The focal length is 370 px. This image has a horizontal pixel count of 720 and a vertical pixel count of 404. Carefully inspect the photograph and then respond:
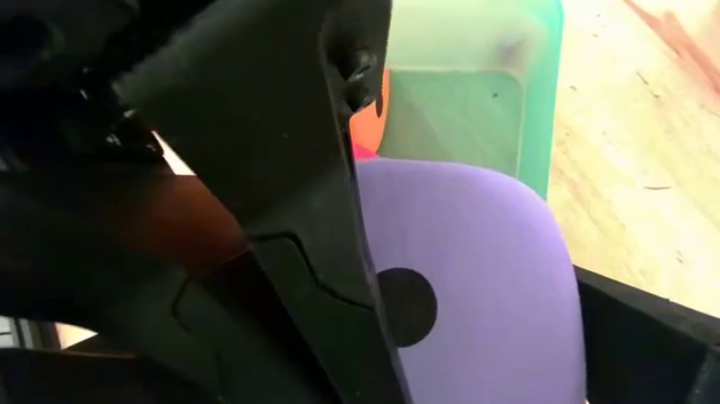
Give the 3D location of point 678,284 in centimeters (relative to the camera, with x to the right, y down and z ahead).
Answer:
(17.3, 4.5, 19.7)

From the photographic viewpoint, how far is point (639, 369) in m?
0.068

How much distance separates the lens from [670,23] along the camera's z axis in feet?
0.736

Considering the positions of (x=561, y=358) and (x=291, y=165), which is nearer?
(x=291, y=165)

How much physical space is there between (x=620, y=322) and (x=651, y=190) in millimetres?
183

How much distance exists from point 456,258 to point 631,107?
0.717ft

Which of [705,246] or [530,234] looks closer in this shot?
[530,234]

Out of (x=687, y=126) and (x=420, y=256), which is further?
(x=687, y=126)

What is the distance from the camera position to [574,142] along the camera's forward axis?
0.749 ft

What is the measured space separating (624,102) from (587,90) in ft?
0.071

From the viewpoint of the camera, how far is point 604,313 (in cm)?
7.6

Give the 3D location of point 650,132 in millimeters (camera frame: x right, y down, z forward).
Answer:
(172, -42, 216)

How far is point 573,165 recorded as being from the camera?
22.6 cm

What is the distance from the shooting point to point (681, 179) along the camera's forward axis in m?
0.207

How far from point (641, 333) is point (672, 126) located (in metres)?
0.207

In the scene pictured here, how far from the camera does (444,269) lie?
0.243 feet

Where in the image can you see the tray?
(475,63)

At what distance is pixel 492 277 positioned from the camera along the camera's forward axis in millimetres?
73
